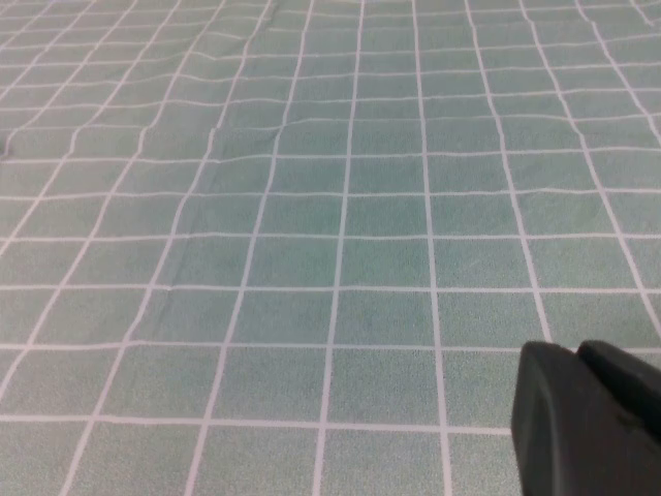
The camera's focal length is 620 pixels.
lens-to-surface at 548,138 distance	40.3 centimetres.
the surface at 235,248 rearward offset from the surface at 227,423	8.5 centimetres.
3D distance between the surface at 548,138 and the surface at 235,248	21.3 centimetres.
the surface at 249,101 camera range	47.7 centimetres.
